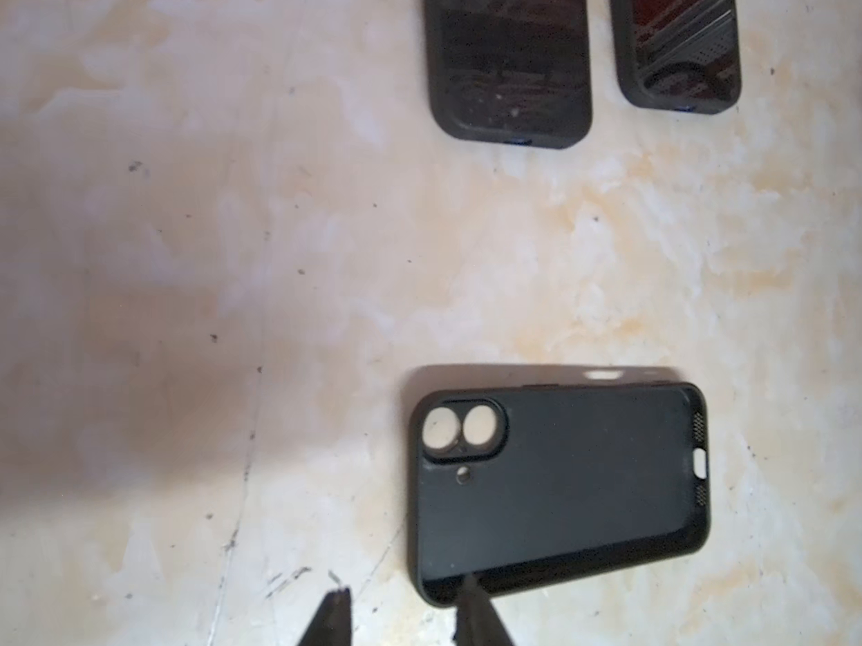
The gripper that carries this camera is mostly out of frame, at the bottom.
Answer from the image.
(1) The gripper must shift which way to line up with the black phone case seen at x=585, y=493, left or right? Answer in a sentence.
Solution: Aligning the TCP with the black phone case seen at x=585, y=493 requires a shift to the right.
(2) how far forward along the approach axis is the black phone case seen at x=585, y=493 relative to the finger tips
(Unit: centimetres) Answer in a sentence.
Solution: Projected onto the approach axis, the distance from the fingertips to the black phone case seen at x=585, y=493 comes to 9.2 centimeters.
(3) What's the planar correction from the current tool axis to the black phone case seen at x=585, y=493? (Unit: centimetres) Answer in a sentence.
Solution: The alignment correction needed for the black phone case seen at x=585, y=493 in the gripper's frame is 8.1 centimeters to the right and 5.3 centimeters down.
